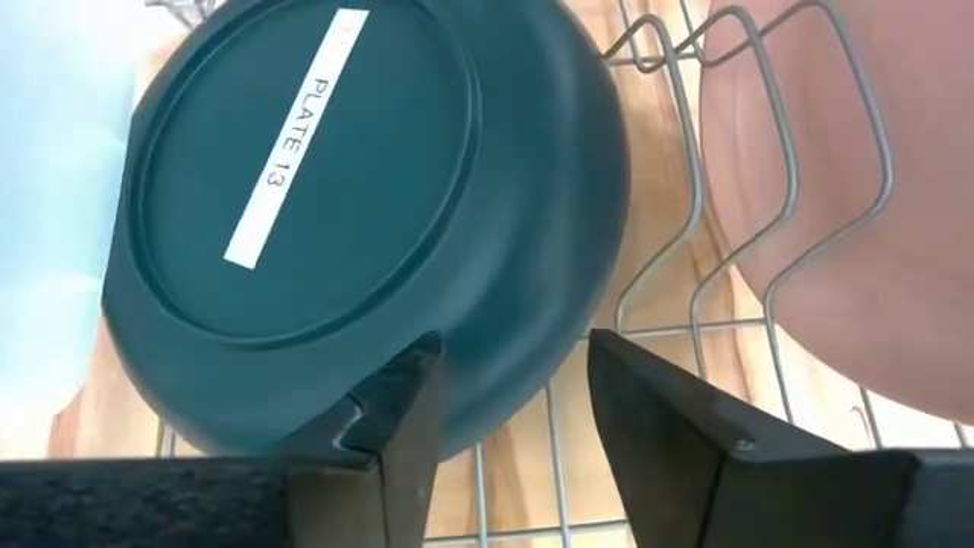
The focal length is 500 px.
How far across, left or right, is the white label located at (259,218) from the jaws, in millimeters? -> Left: 74 mm
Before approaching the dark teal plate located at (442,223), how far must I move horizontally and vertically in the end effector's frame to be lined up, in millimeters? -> Left: 21 mm and up: 25 mm
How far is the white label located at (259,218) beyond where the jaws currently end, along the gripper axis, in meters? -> ~0.038 m
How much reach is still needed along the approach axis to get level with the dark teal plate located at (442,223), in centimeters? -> ~1.7 cm
